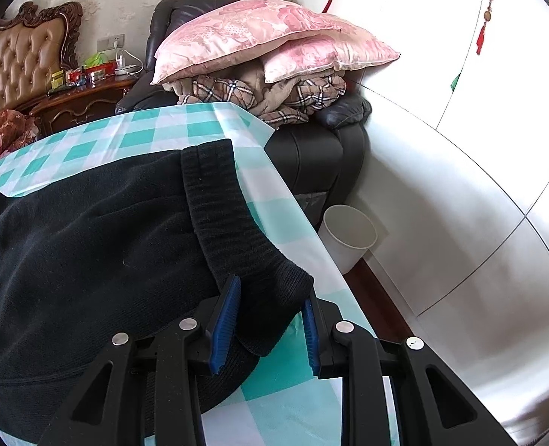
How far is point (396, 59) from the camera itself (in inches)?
23.51

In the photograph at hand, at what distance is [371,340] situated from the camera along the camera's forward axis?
0.215 feet

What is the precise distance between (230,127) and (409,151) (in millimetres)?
656

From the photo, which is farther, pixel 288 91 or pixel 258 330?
pixel 288 91

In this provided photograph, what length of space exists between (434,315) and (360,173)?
674mm

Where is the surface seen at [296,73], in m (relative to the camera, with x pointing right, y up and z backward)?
(0.065, 0.461, -0.599)

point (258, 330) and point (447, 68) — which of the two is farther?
point (447, 68)

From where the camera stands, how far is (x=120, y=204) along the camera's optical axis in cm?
14.8

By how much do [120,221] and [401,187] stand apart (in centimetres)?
86.4

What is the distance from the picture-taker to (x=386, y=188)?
2.706 ft

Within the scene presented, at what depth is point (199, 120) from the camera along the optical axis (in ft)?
1.178

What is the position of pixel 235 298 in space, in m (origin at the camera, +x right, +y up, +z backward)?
(-0.018, -0.035, -0.101)

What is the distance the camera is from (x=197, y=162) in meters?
0.167

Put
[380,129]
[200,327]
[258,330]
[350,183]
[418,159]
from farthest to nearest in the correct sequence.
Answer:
1. [350,183]
2. [380,129]
3. [418,159]
4. [258,330]
5. [200,327]

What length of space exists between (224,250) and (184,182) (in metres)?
0.066

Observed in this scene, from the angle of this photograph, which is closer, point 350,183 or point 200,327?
point 200,327

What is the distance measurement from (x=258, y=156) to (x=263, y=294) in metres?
0.220

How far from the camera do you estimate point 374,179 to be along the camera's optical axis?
87.3 centimetres

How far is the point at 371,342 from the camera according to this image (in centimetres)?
6.5

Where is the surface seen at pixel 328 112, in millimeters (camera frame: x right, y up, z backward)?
(193, 397, -739)

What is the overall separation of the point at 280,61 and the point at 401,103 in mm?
451

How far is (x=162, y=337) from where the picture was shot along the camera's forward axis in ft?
0.212

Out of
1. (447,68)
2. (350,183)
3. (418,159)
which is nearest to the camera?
(447,68)
